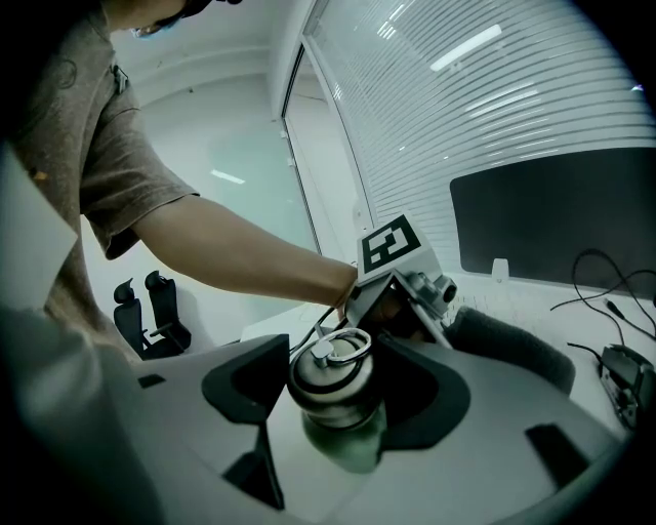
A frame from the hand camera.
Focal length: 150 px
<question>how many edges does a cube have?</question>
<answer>12 edges</answer>
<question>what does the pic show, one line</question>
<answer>A gripper camera's view of a shiny metal object between black fingers, with a person's arm reaching to a device with a black and white marker in a bright room.</answer>
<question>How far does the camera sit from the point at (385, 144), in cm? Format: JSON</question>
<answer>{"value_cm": 46.2}</answer>
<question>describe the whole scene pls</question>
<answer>A wide-angle, tilted view shows a rounded shiny metal object between the black gripper fingers, over a white surface. A person in a short-sleeved brownish shirt reaches in from the left toward a grey device with a black and white square marker on it. Behind are two dark chairs, slatted blinds, a dark flat panel and some black cables.</answer>
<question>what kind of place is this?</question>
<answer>It looks like an office-type room with white walls, a white desk and a window with blinds.</answer>
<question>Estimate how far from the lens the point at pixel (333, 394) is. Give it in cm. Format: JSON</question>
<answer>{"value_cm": 5.8}</answer>
